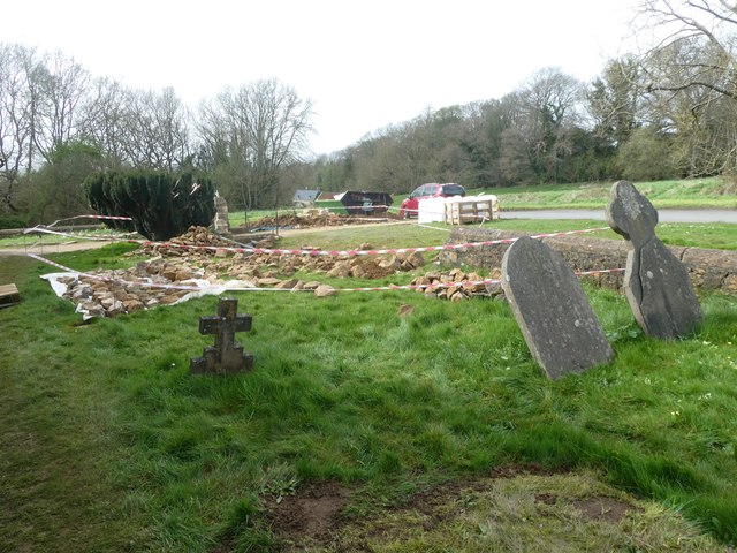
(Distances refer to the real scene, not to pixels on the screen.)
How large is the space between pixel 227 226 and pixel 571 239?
15.5 metres

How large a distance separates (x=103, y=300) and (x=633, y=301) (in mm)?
6701

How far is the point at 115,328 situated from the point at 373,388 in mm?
3600

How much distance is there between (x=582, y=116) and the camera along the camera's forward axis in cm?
5094

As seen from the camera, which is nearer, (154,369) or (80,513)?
(80,513)

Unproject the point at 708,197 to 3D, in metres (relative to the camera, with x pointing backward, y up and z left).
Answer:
(-24.52, 3.78, -16.31)

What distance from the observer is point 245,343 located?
528 cm

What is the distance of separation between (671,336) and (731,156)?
15.9 meters

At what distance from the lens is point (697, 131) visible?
58.9 ft

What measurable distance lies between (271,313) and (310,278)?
123 inches

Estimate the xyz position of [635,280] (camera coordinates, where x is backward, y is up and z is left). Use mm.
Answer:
(-4812, -38, -2509)

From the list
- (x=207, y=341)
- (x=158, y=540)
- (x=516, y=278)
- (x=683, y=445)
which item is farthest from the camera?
(x=207, y=341)

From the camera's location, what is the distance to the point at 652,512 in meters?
2.40

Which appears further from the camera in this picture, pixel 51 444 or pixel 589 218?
pixel 589 218

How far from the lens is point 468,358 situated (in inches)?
184

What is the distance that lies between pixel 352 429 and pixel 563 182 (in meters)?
51.7

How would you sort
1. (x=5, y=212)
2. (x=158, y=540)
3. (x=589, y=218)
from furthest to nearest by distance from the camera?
(x=5, y=212) → (x=589, y=218) → (x=158, y=540)

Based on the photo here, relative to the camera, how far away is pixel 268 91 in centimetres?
4556

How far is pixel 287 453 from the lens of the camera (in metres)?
3.14

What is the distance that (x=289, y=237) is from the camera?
61.7ft

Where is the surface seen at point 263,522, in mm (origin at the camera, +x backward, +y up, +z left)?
(-2467, -1186, 508)

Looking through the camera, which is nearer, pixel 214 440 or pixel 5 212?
pixel 214 440

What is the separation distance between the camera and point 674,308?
4.88m
